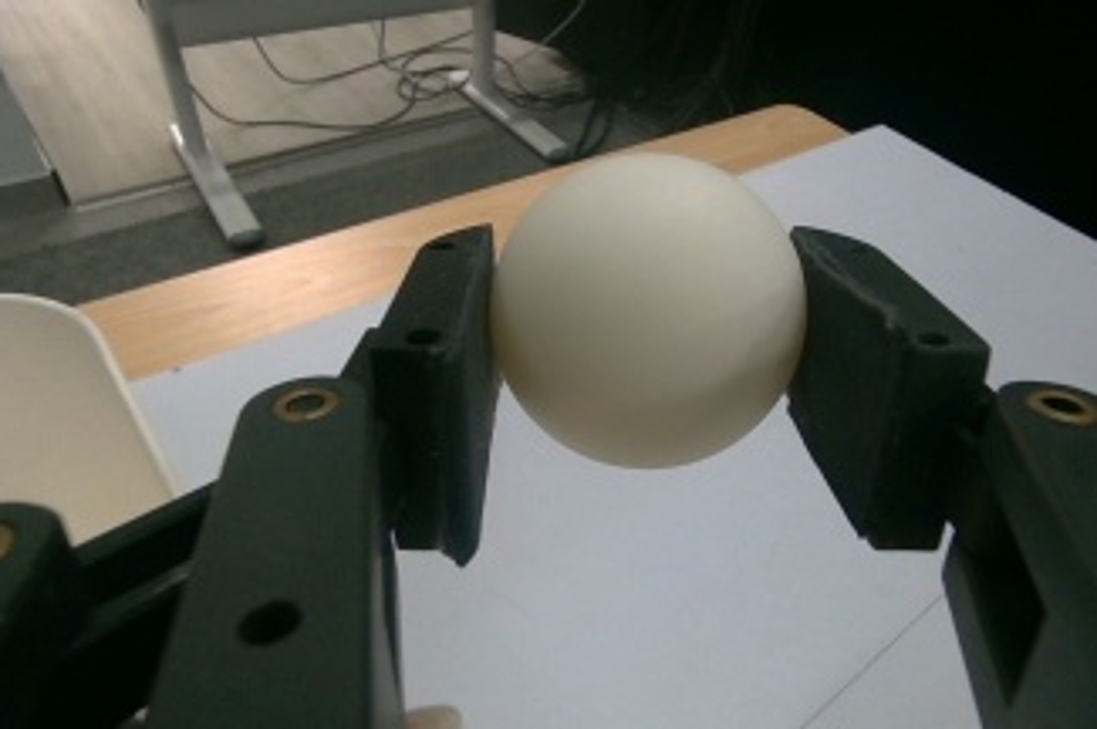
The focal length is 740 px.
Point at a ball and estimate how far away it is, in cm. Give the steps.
Pixel: (649, 308)
Edges: (494, 310), (805, 310)
Size in the image = 805 - 494 = 311 px
True size ≈ 4.3 cm
Distance = focal length * true size / size in the image = 740 * 4.3 / 311 = 10.2 cm
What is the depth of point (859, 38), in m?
1.464
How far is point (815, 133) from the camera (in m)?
0.694
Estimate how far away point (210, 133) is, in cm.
186.1
